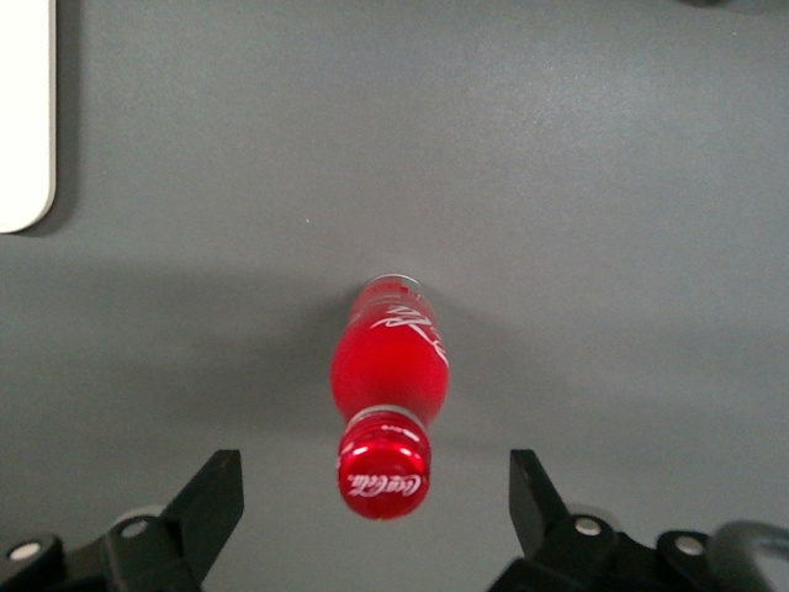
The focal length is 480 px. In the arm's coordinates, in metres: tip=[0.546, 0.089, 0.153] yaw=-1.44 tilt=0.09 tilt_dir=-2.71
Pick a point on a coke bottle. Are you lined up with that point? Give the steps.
Coke bottle: at (387, 370)
Spot straight below the gripper: (370, 459)
Offset right in the picture ≈ 0.006 m
Offset up in the picture ≈ 0.022 m
Picture right, in the arm's axes = (cos(yaw), sin(yaw)) = (cos(-1.44), sin(-1.44)) = (0.130, -0.991)
Picture up, in the arm's axes = (-sin(yaw), cos(yaw)) = (0.991, 0.130)
Move = offset right × picture right + offset up × picture up = 0.006 × (0.130, -0.991) + 0.022 × (0.991, 0.130) = (0.023, -0.003) m
Goal = tip + move = (0.546, 0.089) + (0.023, -0.003) = (0.569, 0.086) m
Length of the move = √(0.023² + (-0.003)²) = 0.023 m
Lined up (within 0.02 m)? 0.023 ≥ 0.02, so no
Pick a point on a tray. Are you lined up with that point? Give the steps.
Tray: at (25, 111)
Spot straight below the gripper: (370, 459)
Offset right in the picture ≈ -0.206 m
Offset up in the picture ≈ 0.138 m
Picture right, in the arm's axes = (cos(yaw), sin(yaw)) = (cos(-1.44), sin(-1.44)) = (0.130, -0.991)
Picture up, in the arm's axes = (-sin(yaw), cos(yaw)) = (0.991, 0.130)
Move = offset right × picture right + offset up × picture up = -0.206 × (0.130, -0.991) + 0.138 × (0.991, 0.130) = (0.110, 0.222) m
Goal = tip + move = (0.546, 0.089) + (0.110, 0.222) = (0.656, 0.311) m
Length of the move = √(0.110² + 0.222²) = 0.248 m
Lined up (within 0.02 m)? 0.248 ≥ 0.02, so no
